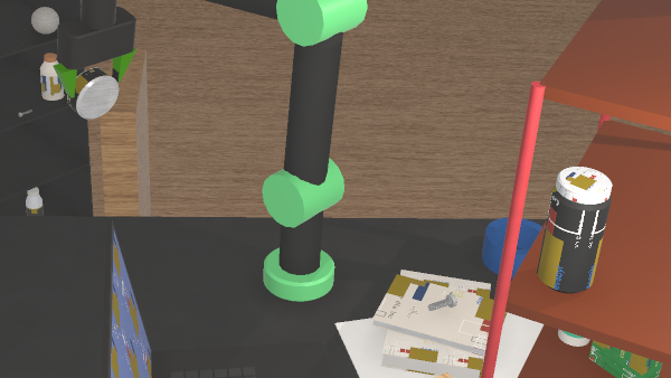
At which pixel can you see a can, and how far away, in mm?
(94,93), 1792 mm

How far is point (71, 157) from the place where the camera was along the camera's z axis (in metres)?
2.906

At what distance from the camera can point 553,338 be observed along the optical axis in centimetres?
153.9

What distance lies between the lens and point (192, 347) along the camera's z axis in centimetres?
149.9

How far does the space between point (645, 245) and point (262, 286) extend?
59.8 centimetres

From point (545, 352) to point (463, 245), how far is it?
11.56 inches

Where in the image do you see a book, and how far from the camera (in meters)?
(440, 322), 1.520 meters

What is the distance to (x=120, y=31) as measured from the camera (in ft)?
5.707

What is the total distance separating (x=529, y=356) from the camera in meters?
1.502

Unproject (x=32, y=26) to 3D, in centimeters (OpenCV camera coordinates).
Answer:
(-74.2, -39.9, 263.3)

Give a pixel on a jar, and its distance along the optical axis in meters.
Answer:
[574,229], 1.140 meters

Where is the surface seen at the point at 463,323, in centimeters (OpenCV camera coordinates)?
(18.1, 19.1, 152.1)

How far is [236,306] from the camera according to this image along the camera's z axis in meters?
1.581

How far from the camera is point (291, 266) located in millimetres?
1593

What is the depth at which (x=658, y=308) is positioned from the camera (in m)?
1.178

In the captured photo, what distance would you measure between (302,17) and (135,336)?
45.4 centimetres
